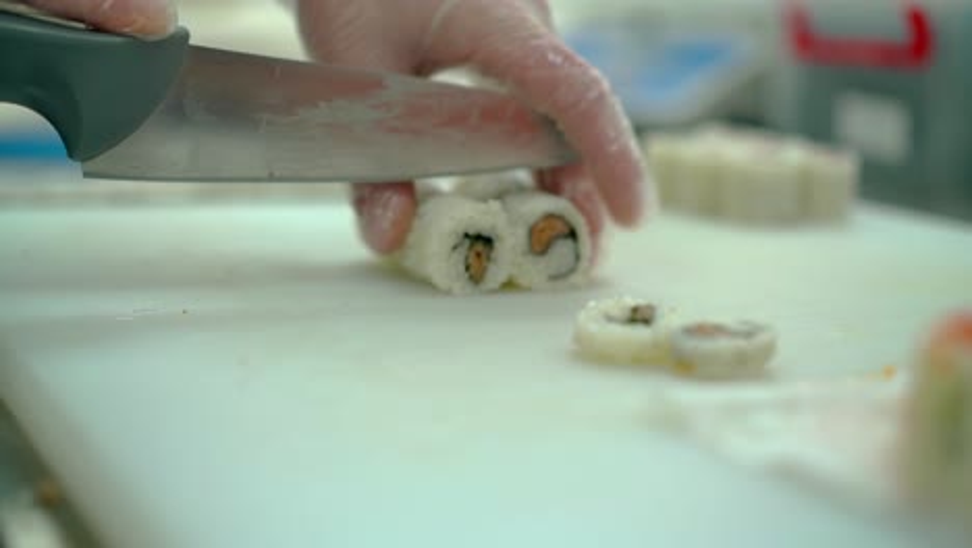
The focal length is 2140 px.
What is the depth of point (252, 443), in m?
0.475
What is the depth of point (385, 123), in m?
0.613
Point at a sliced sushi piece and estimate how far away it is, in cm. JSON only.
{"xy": [460, 245], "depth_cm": 61.1}
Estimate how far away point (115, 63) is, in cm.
55.6
